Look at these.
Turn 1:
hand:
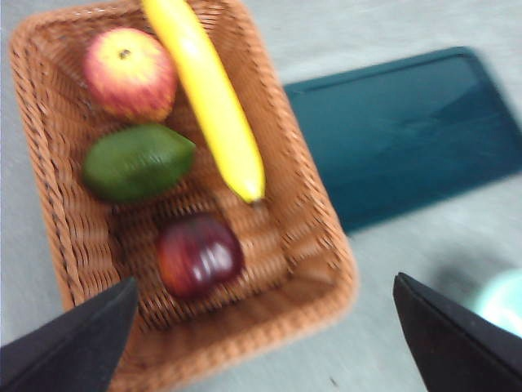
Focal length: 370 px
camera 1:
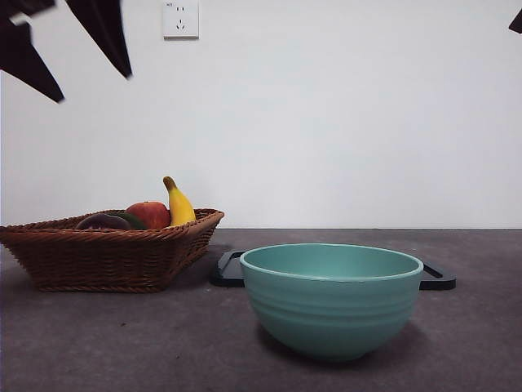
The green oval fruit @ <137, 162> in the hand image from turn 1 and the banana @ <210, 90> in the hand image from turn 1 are nine centimetres apart.
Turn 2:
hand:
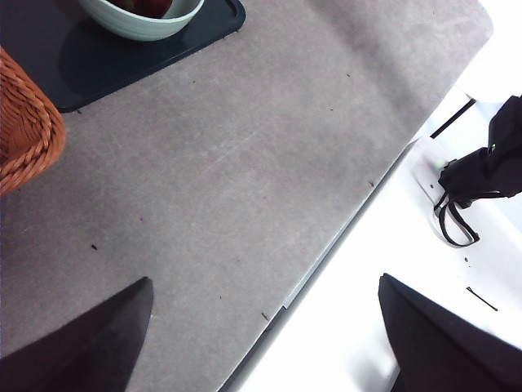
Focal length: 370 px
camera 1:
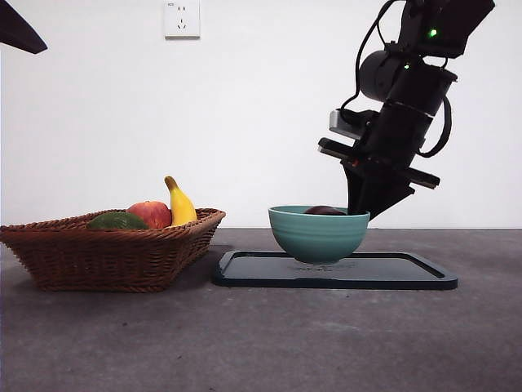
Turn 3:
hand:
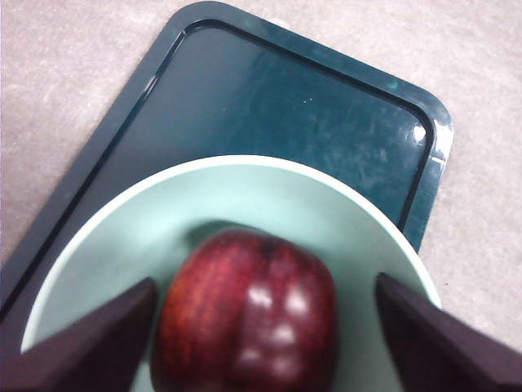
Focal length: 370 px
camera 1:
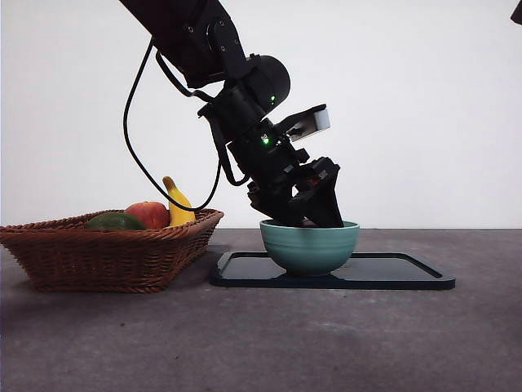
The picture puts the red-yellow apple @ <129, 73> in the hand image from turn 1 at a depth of twenty-eight centimetres.
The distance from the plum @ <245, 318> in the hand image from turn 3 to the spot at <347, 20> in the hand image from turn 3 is nineteen centimetres.
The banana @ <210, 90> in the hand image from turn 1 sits thirty-one centimetres from the camera.
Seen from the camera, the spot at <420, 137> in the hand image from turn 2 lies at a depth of fifty-four centimetres.
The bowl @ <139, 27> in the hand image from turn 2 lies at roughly thirty-three centimetres from the camera.
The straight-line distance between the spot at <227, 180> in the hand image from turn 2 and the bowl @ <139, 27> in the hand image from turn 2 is sixteen centimetres.
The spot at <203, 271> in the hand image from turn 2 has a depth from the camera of thirty-three centimetres.
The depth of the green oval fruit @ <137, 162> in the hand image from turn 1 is twenty-seven centimetres.
